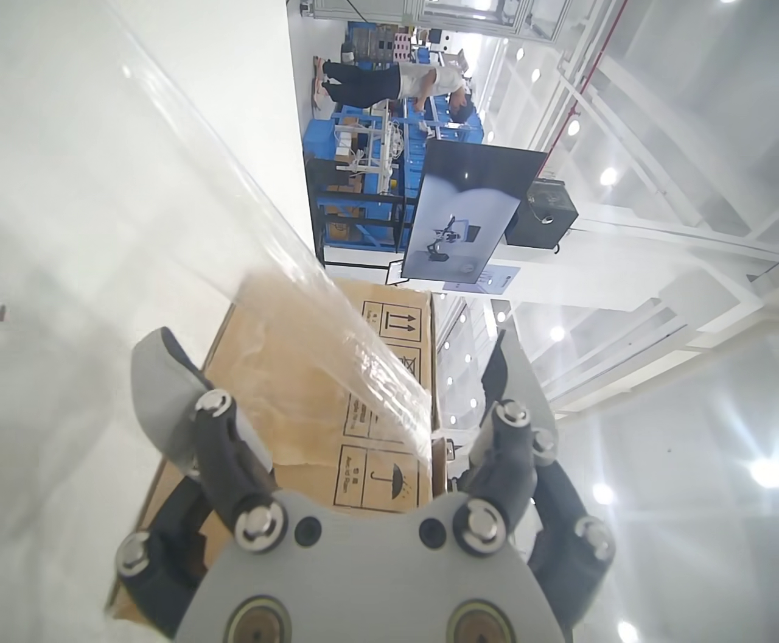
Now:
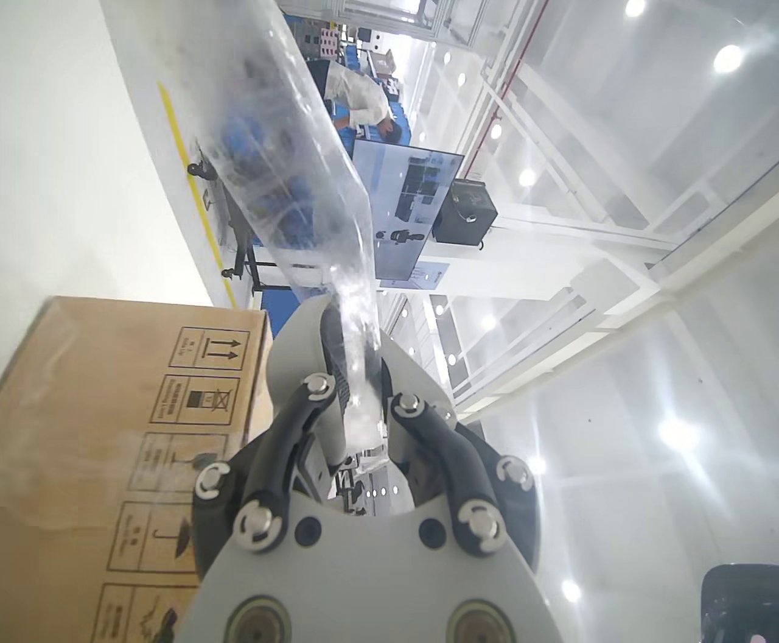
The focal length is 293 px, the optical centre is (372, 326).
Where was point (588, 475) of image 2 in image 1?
[663, 509]
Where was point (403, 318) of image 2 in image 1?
[461, 324]
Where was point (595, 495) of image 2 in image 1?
[669, 531]
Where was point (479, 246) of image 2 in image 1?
[555, 249]
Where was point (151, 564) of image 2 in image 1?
[372, 502]
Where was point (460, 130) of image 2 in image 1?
[533, 127]
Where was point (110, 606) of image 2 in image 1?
hidden
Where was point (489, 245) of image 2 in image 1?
[566, 248]
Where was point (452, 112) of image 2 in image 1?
[526, 110]
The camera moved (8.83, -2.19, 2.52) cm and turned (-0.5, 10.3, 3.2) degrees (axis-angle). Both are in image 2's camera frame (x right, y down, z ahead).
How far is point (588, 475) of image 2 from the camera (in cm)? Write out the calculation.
Same point in image 1: (663, 509)
Lens distortion: too large to triangulate
Depth by eye ≈ 379.7 cm
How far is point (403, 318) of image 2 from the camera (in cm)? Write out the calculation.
Same point in image 1: (461, 324)
Lens distortion: small
Without the rotation = (461, 324) rotated by (0.5, -10.3, -3.2) degrees = (406, 318)
Disparity in x = 406 - 403 = 3 px, too small to triangulate
Depth by eye ≈ 624.7 cm
